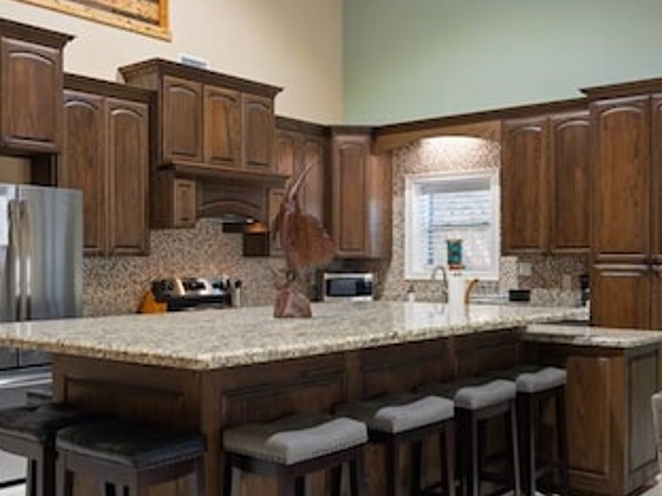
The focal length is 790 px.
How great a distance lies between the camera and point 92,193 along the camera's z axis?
5.45 metres

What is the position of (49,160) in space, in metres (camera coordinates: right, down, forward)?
(-1.88, -0.59, 5.23)

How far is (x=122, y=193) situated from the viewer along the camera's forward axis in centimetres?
565

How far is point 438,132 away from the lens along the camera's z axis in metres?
7.12

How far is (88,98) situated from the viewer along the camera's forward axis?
5.45 meters

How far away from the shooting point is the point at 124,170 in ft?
18.6

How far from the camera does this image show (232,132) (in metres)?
6.36

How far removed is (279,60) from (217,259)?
7.00ft

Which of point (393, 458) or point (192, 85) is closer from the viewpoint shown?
point (393, 458)

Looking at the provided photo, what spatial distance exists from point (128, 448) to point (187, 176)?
387cm

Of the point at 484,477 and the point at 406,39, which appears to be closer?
the point at 484,477

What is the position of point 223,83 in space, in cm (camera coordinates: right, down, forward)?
(-86, -131, 631)

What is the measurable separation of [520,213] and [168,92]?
2.95 metres

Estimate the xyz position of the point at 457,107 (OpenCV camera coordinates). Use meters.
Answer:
(1.16, -1.30, 7.32)

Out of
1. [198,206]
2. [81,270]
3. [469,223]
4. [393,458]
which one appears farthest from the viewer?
[469,223]

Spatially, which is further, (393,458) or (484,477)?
(484,477)

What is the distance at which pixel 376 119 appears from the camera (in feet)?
26.2

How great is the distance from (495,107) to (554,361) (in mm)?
3333

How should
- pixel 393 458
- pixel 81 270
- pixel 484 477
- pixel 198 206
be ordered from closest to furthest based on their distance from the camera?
1. pixel 393 458
2. pixel 484 477
3. pixel 81 270
4. pixel 198 206

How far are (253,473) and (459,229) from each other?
5.04 meters

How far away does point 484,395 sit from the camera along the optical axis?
136 inches

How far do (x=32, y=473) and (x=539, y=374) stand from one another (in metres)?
2.38

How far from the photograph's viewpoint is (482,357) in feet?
13.5
